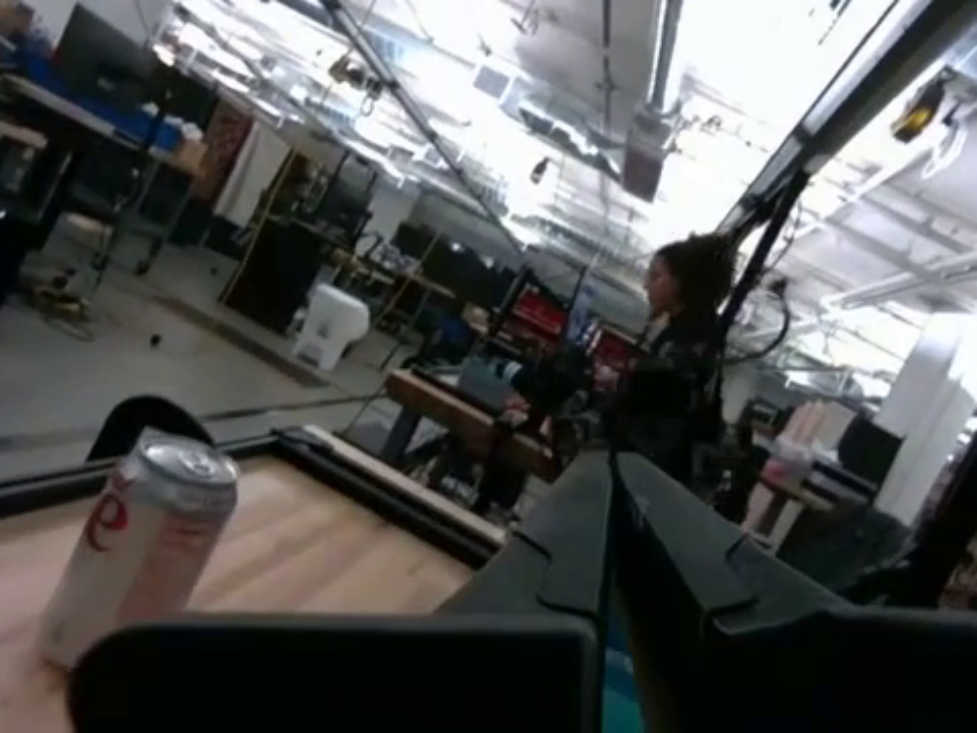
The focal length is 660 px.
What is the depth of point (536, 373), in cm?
189.9
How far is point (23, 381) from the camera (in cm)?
265.0
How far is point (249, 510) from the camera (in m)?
0.625
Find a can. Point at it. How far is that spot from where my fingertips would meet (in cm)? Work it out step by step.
Where the fingertips would meet: pixel (617, 487), depth: about 11.0 cm
Can: pixel (165, 505), depth: about 34.3 cm
Ahead = object depth - fingertip depth = 34.3 - 11.0 = 23.3 cm
Right of the fingertips: about -21.4 cm
Down from the fingertips: about 5.1 cm
Straight-line distance = sqrt(ahead^2 + right^2 + down^2) = sqrt(23.3^2 + (-21.4)^2 + 5.1^2) = 32.0 cm
